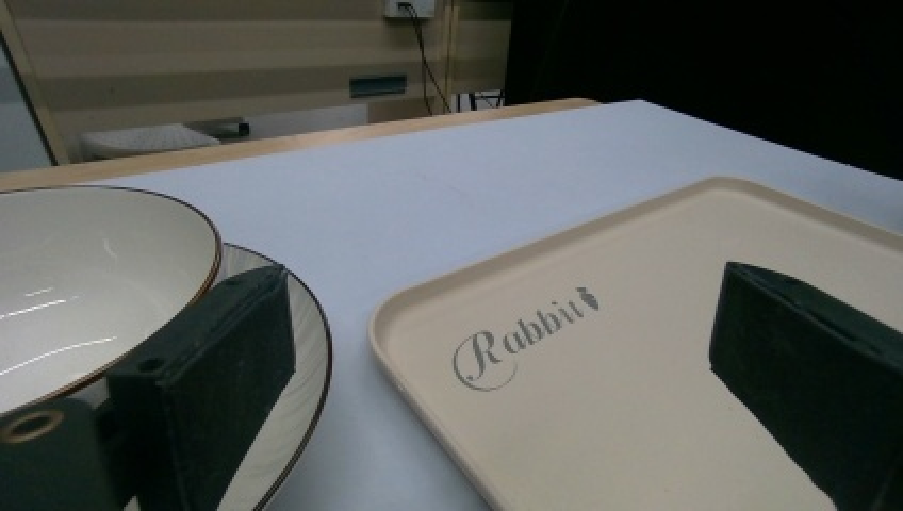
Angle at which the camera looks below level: 33 deg
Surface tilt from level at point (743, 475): 2 deg
